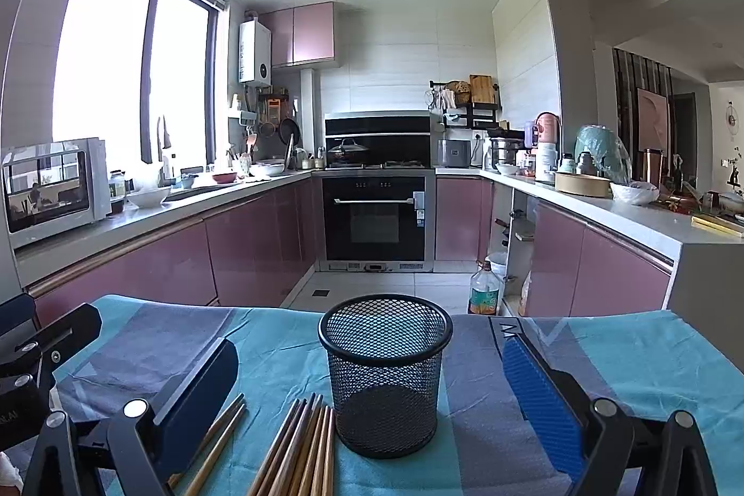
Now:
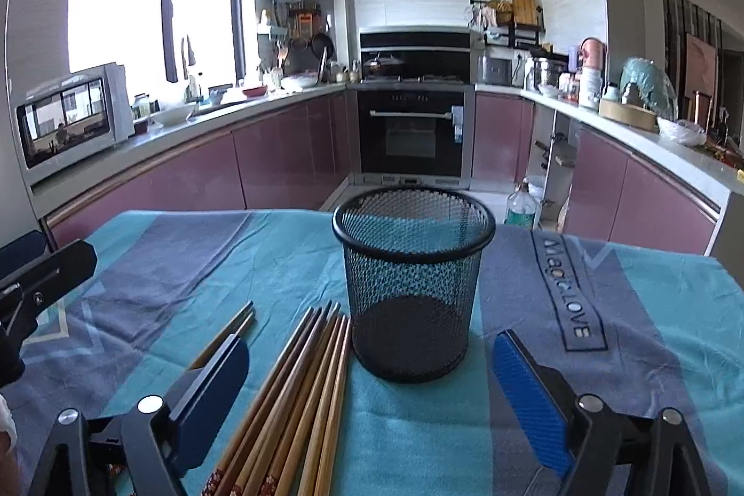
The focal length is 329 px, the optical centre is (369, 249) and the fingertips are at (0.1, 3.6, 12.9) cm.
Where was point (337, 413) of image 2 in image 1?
[329, 486]
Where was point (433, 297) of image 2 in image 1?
[404, 387]
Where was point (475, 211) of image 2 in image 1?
[435, 316]
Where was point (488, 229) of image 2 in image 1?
[447, 332]
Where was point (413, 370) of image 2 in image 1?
[392, 448]
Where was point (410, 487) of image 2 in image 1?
out of view
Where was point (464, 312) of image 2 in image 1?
[432, 397]
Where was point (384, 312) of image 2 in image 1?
[362, 401]
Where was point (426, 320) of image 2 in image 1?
[399, 405]
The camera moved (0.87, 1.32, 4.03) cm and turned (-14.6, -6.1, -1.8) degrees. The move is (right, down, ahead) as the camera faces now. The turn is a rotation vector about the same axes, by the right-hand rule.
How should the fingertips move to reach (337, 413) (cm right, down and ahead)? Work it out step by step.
Match in image 1: (329, 486)
Lens distortion: too large to triangulate
Depth by eye ≈ 17.4 cm
Right of the camera ≈ -1.9 cm
Down from the camera ≈ 9.6 cm
From the fingertips = (right, down, depth) - fingertips = (-1.9, 9.6, 17.4) - (0.1, 3.6, 12.9) = (-2.0, 6.0, 4.5) cm
Between the fingers? no
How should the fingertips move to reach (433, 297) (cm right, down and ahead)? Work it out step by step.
Match in image 1: (404, 387)
Lens distortion: small
Corrected for the turn = (404, 387) rotated by (14.6, 6.1, 1.8) degrees = (434, 299)
Disparity in y = 299 - 297 = 2 px, too small to triangulate
Depth by eye ≈ 16.0 cm
Right of the camera = (x - centre x) * depth / focal length = (433 - 369) * 16.0 / 329 = 3.1 cm
Down from the camera = (y - centre y) * depth / focal length = (297 - 249) * 16.0 / 329 = 2.3 cm
From the fingertips = (right, down, depth) - fingertips = (3.1, 2.3, 16.0) - (0.1, 3.6, 12.9) = (3.0, -1.3, 3.1) cm
Between the fingers? no
